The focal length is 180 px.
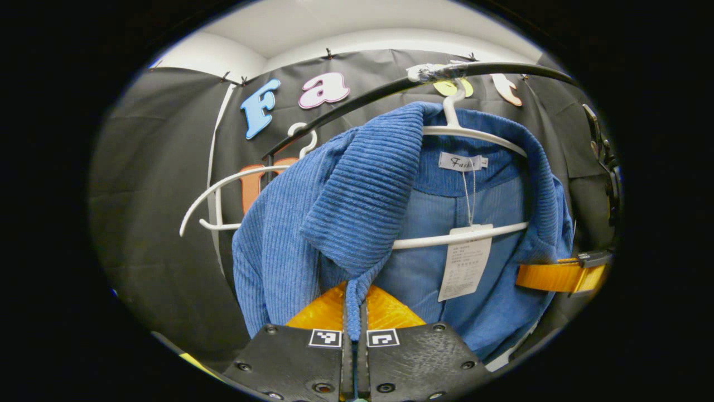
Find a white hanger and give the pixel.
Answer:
[474,134]

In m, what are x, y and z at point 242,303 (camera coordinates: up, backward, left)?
(-0.093, -0.105, 0.095)

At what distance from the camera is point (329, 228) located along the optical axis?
0.306ft

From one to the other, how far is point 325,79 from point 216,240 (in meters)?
0.936

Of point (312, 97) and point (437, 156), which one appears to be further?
point (312, 97)

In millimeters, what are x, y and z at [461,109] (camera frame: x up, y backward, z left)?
(93, -113, -90)

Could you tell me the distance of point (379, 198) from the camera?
9.0 centimetres

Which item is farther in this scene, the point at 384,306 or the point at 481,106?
the point at 481,106

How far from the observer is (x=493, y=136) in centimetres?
10.7

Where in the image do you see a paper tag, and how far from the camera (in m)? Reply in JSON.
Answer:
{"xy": [464, 262], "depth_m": 0.131}

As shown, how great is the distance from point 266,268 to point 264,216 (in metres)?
0.040

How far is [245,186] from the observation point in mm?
621

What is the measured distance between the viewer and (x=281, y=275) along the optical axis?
9.9 cm

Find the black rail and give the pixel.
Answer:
[502, 68]

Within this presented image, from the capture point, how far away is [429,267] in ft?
0.433

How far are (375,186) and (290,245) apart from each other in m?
0.064

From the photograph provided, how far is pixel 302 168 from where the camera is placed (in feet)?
0.349

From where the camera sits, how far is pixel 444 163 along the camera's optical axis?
125mm

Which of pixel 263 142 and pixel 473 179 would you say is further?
pixel 263 142

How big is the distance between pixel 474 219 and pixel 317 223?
0.433 feet

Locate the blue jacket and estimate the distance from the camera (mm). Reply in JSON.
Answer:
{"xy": [312, 223], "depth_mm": 93}
